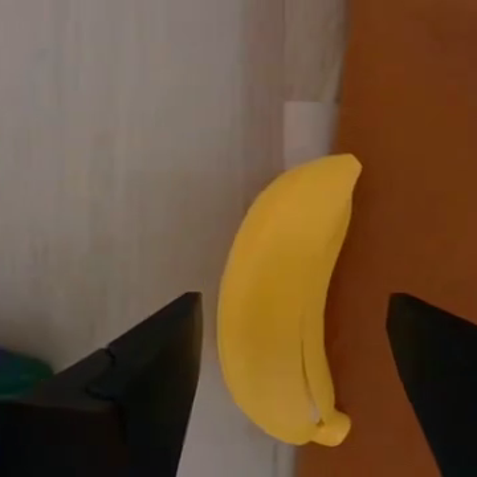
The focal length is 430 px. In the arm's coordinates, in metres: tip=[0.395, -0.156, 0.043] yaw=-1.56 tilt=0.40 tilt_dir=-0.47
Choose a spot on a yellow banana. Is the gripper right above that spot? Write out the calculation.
Yellow banana: at (289, 239)
Going straight down, the gripper lands at: (283, 309)
Gap right in the image ≈ 0.002 m
Gap up in the image ≈ 0.021 m
Image right, in the arm's axes = (cos(yaw), sin(yaw)) = (cos(-1.56), sin(-1.56)) = (0.011, -1.000)
Image up, in the arm's axes = (-sin(yaw), cos(yaw)) = (1.000, 0.011)
Move = gap right × image right + gap up × image up = 0.002 × (0.011, -1.000) + 0.021 × (1.000, 0.011) = (0.021, -0.002) m
New position = tip + move = (0.395, -0.156) + (0.021, -0.002) = (0.416, -0.158) m
Length of the move = √(0.021² + (-0.002)²) = 0.021 m
Lined up (within 0.02 m)? 0.021 ≥ 0.02, so no
